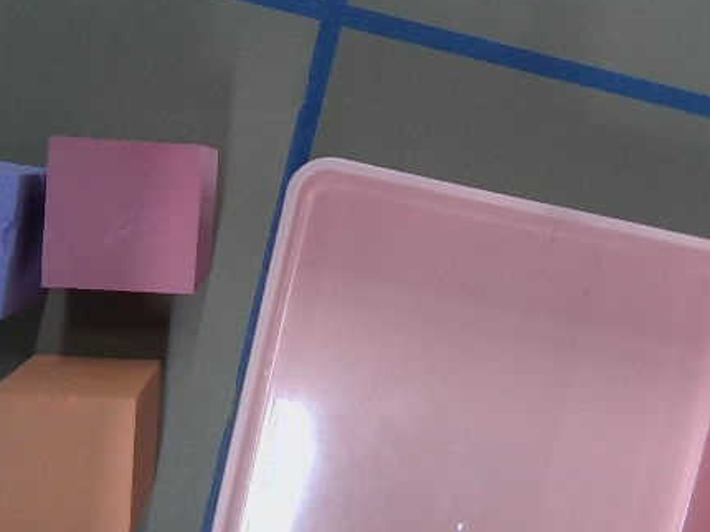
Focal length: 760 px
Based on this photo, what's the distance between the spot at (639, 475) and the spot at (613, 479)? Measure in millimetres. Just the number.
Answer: 14
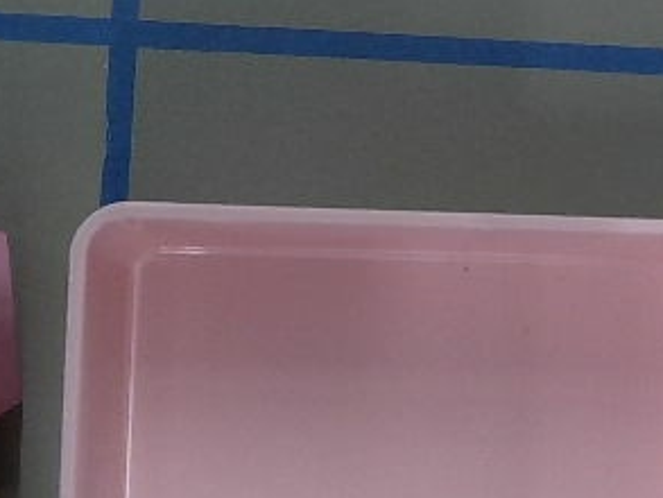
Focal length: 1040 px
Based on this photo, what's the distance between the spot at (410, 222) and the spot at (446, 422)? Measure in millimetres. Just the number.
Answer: 123
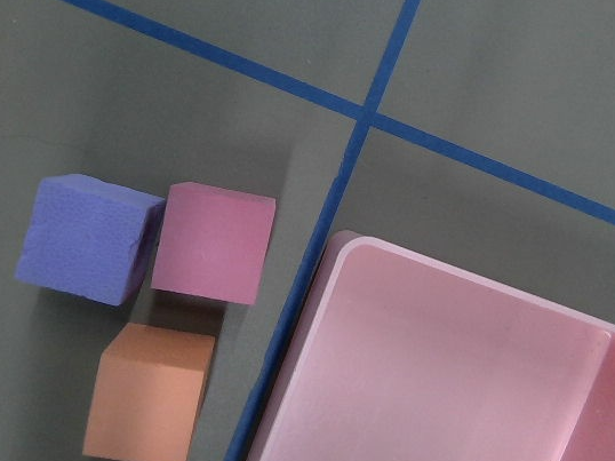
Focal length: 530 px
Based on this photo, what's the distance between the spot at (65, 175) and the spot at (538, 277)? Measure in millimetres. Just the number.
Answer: 325
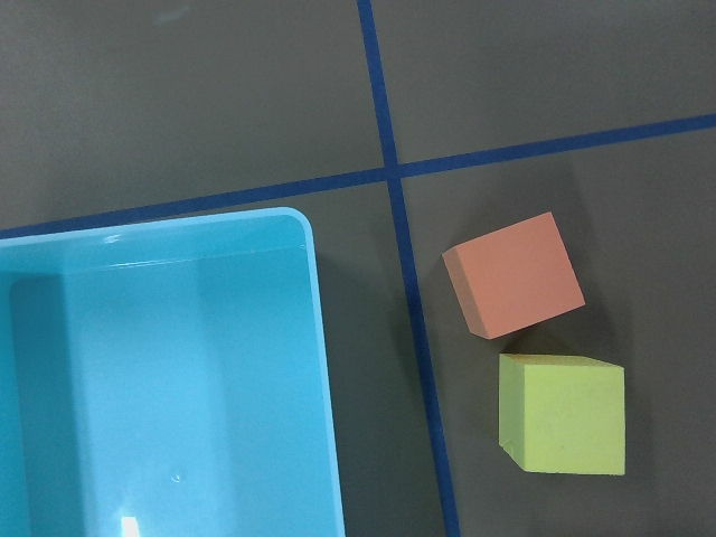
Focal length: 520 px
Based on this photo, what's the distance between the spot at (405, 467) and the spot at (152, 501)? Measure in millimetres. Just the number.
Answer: 182
